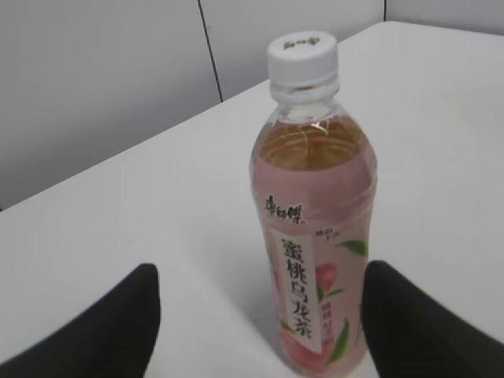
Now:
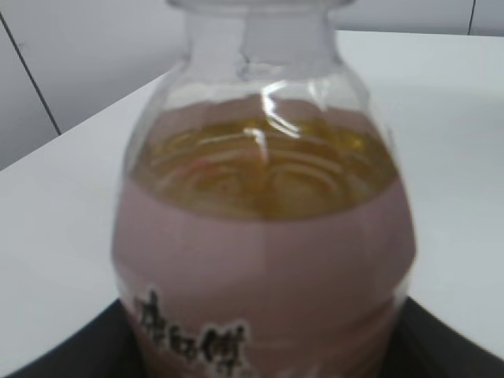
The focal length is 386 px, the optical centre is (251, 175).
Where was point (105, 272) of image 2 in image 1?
[254, 196]
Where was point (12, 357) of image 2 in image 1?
[196, 231]
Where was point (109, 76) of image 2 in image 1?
[264, 58]
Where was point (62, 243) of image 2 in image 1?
[226, 174]
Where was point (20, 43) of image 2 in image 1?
[208, 27]
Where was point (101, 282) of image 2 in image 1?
[251, 201]
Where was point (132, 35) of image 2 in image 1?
[288, 26]
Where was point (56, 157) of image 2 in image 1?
[222, 116]
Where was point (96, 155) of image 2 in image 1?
[250, 119]
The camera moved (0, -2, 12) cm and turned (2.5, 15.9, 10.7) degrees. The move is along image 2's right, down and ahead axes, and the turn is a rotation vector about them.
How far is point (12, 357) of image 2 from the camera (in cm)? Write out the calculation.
Match in image 1: (196, 231)
Lens distortion: small
Without the rotation = (196, 231) rotated by (-2.5, -15.9, -10.7) degrees = (93, 274)
Parallax in y = 274 − 357 = -83 px
Pixels from centre = 274 − 175 = 99 px
Depth = (focal length × move down − pixels from centre × move ahead) / parallax = (386 × (-2) − 99 × 12) / (-83) = (-772 − 1188) / (-83) = -1960 / (-83) = 23.6 cm
